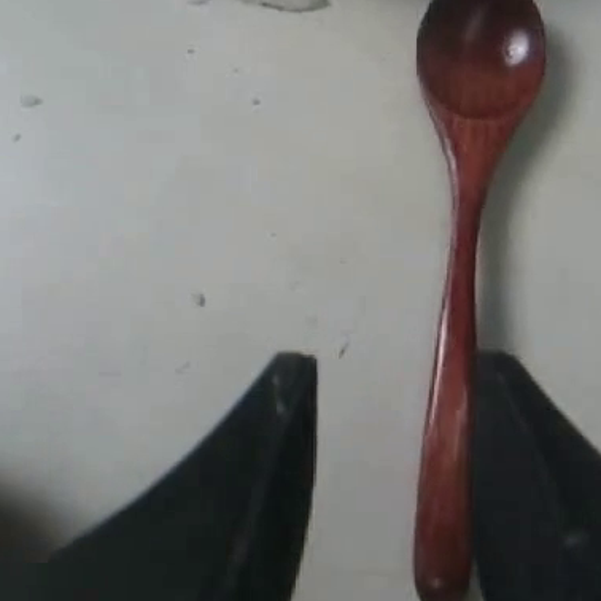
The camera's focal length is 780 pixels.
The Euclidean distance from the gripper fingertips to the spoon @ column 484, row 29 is 0.15 m.
